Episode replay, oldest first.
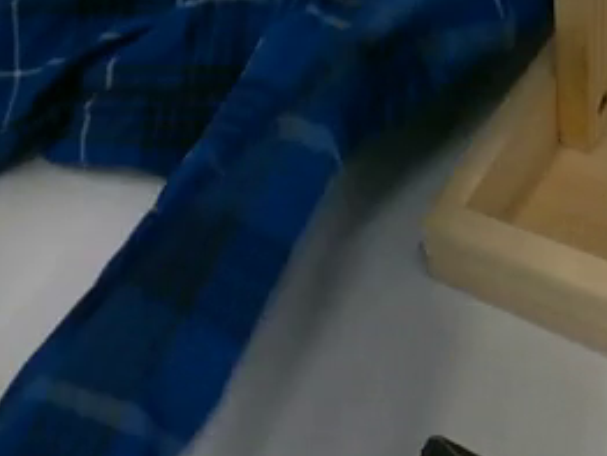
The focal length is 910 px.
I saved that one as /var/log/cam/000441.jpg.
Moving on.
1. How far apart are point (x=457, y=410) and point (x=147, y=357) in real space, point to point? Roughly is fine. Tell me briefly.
They're about 19 cm apart.
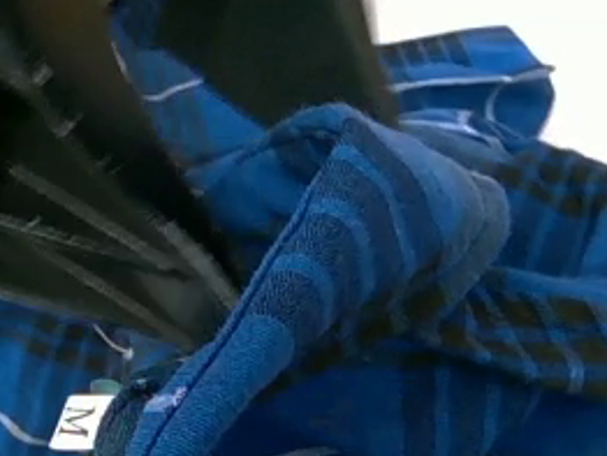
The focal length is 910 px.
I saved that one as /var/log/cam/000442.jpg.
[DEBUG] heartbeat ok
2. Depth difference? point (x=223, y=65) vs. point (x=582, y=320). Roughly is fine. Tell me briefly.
The gap is 4 cm.
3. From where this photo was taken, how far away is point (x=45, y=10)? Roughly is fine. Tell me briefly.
Somewhere near 13 cm.
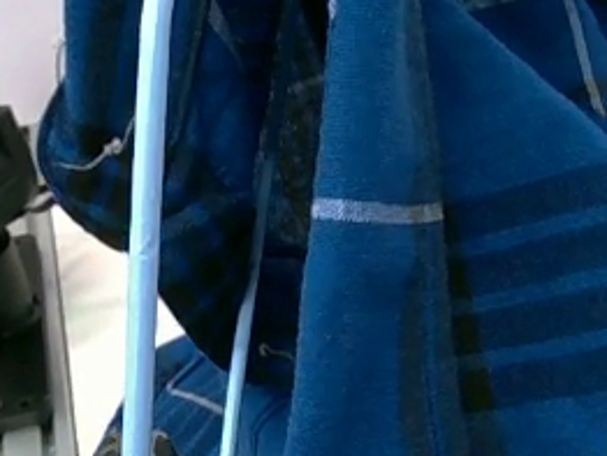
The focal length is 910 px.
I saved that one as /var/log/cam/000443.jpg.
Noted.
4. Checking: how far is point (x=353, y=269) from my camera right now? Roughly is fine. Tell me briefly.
I'd estimate 14 cm.
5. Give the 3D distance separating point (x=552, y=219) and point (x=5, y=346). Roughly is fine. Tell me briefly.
approx 44 cm
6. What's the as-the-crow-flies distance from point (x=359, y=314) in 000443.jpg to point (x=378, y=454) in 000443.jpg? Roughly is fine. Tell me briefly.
Around 2 cm, point to point.
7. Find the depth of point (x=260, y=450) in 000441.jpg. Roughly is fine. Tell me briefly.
I'd estimate 43 cm.
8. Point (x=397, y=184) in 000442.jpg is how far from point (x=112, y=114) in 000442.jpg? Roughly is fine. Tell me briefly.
approx 5 cm
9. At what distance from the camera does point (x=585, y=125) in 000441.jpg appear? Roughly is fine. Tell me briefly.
Estimated at 47 cm.
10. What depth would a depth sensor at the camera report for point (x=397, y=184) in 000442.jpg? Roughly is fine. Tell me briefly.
14 cm from the camera.
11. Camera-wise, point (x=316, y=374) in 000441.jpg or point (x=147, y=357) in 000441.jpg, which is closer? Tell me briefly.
Point (x=147, y=357) in 000441.jpg sits closer.
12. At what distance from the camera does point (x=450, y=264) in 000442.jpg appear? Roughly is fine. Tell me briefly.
Maybe 15 cm.
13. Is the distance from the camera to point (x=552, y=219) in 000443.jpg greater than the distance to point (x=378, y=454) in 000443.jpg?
yes
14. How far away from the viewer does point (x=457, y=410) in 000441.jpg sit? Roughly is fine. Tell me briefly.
About 42 cm.
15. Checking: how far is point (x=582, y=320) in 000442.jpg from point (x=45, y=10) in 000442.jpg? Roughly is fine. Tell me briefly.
I get 12 cm.
